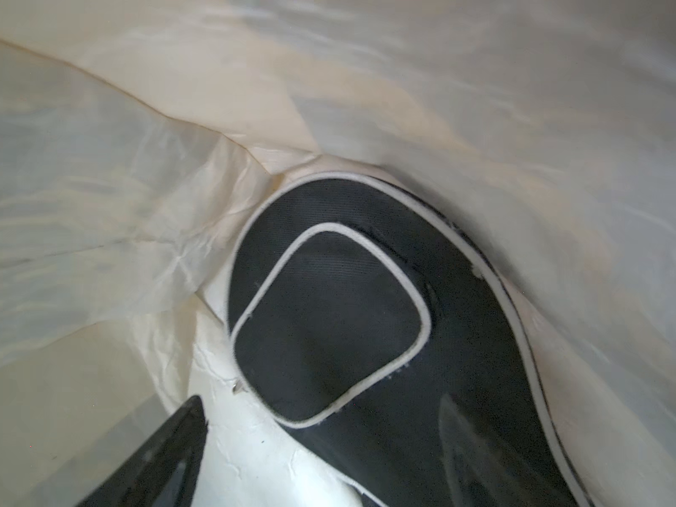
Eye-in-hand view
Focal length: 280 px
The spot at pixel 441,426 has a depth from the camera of 9.2 centimetres.
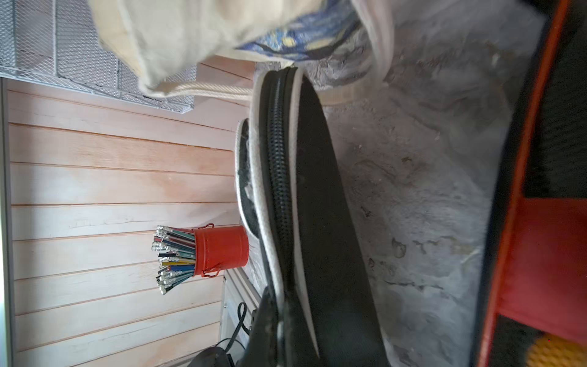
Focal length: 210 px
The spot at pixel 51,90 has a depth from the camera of 37.8 centimetres.
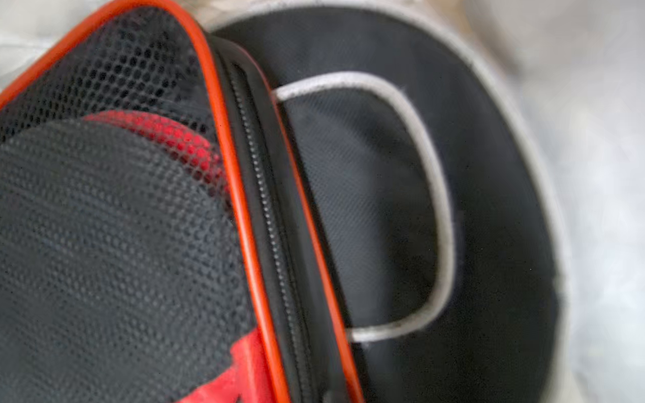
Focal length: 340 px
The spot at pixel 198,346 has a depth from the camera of 10.0 centimetres.
